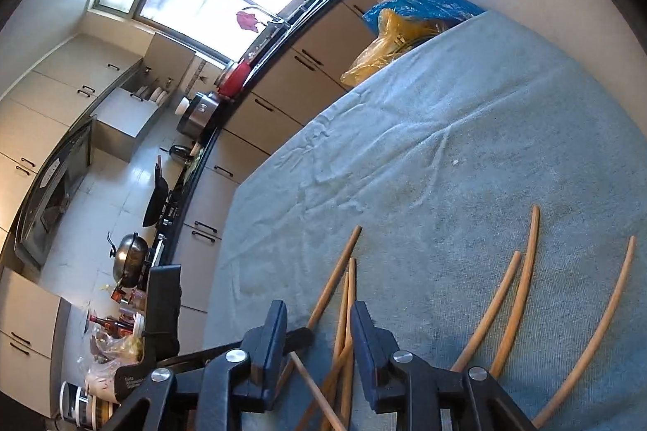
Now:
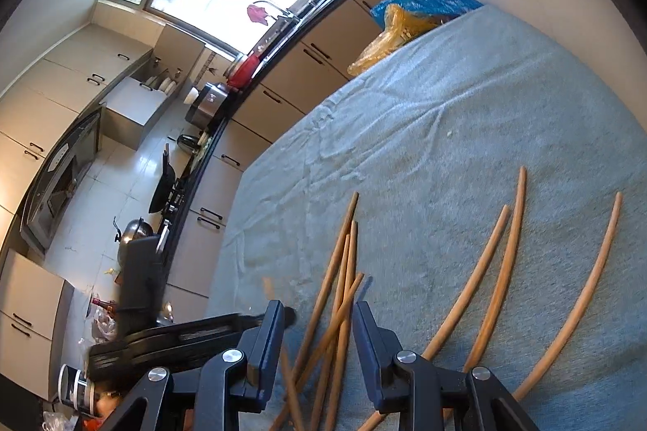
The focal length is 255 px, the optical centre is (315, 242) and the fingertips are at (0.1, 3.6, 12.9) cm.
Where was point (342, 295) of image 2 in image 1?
[344, 338]
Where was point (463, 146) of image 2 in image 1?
[471, 177]
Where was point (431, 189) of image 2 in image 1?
[436, 226]
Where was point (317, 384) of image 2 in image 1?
[320, 422]
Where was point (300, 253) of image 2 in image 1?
[297, 287]
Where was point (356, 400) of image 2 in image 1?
out of view
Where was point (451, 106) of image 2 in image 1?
[457, 129]
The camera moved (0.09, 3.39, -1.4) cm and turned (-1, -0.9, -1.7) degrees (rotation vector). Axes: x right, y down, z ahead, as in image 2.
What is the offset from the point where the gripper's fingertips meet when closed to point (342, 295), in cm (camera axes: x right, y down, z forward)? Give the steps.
Same point in image 1: (344, 338)
Lens distortion: too large to triangulate
Estimated depth: about 23.8 cm
Right of the camera: about 2.6 cm
Down from the camera: about 5.1 cm
From the fingertips = (right, down, depth) - fingertips = (2.6, 5.1, 23.8) - (0.1, 3.6, 12.9) = (2.5, 1.5, 10.9) cm
Is that point where the fingertips would close? no
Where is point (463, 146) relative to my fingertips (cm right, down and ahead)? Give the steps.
Same point in image 1: (471, 177)
Lens distortion: too large to triangulate
Estimated depth: about 18.9 cm
Right of the camera: about 13.3 cm
Down from the camera: about -8.7 cm
From the fingertips = (right, down, depth) - fingertips = (13.3, -8.7, 18.9) - (0.1, 3.6, 12.9) = (13.2, -12.3, 6.0) cm
Is that point where the fingertips would close? no
